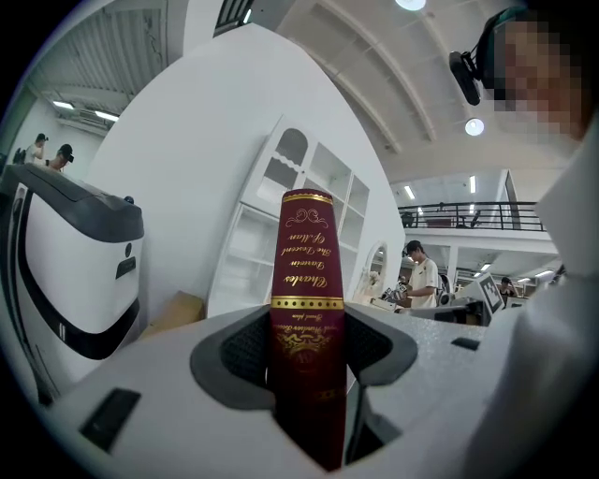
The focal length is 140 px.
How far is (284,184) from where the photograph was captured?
2.462 feet

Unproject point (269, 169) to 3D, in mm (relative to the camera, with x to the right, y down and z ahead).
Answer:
(-174, -364, 697)

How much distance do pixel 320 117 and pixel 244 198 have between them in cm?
129.1

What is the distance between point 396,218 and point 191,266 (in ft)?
9.174

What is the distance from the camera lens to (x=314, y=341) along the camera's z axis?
0.264 ft

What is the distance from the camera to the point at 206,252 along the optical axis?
0.754m

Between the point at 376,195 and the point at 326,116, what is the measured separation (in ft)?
3.878

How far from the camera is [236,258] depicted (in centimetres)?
86.0

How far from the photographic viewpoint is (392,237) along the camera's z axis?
2098 millimetres

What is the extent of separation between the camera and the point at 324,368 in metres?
0.073

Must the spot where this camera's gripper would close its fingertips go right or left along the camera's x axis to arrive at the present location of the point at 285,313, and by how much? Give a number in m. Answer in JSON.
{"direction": "left", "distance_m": 0.019}

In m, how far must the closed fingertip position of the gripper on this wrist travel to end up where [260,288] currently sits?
0.788

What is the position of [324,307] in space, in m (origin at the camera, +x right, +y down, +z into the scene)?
(0.015, 0.046, 0.088)

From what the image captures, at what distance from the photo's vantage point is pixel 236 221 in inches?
25.11

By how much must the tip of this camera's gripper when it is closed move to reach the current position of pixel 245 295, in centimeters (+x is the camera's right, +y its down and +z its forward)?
(-34.7, 29.2, 67.8)

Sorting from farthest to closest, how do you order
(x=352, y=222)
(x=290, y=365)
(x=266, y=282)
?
(x=352, y=222) → (x=266, y=282) → (x=290, y=365)

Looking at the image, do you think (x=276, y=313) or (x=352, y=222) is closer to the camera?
(x=276, y=313)

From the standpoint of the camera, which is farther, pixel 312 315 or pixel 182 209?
pixel 182 209

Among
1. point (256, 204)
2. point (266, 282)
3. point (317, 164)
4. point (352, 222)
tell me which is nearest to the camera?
point (256, 204)

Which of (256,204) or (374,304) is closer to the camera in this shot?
(256,204)

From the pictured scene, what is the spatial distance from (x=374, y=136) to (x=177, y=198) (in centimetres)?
612.2

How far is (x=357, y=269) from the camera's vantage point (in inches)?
60.59

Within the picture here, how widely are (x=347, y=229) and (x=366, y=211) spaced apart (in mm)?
236

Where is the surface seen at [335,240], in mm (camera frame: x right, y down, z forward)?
(27, 2, 110)

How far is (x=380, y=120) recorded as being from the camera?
3.627m

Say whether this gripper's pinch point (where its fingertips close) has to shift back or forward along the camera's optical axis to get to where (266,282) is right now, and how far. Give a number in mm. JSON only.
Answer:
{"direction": "forward", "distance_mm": 658}

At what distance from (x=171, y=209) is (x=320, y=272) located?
96.0 centimetres
